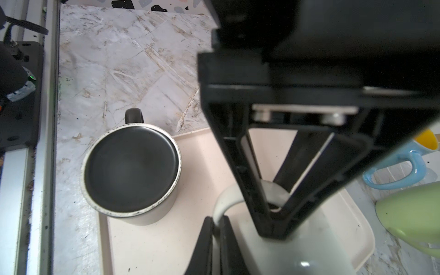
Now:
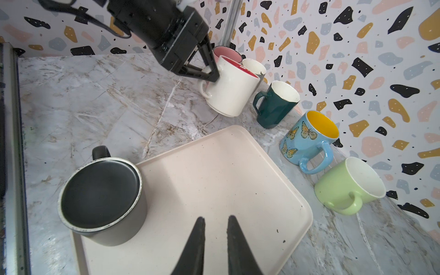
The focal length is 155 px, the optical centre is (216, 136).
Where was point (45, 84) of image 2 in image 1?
[84, 34]
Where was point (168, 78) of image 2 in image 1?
[210, 45]
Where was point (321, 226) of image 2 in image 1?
[382, 256]
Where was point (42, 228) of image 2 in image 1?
[68, 189]
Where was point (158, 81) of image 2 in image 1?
[199, 47]
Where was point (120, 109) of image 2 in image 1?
[156, 73]
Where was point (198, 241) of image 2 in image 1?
on the gripper
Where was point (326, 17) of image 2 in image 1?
out of view
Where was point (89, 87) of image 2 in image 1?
[127, 44]
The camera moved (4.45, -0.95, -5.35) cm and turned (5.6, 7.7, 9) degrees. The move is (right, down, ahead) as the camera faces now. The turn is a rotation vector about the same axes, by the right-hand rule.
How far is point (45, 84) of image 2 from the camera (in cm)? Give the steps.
Same point in image 1: (84, 34)
Lens distortion: small, but non-square pixels can throw off triangulation
Depth ≈ 35.4 cm
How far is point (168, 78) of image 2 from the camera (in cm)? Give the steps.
Same point in image 1: (210, 45)
Lens distortion: small, but non-square pixels can throw off triangulation
Depth ≈ 48.8 cm
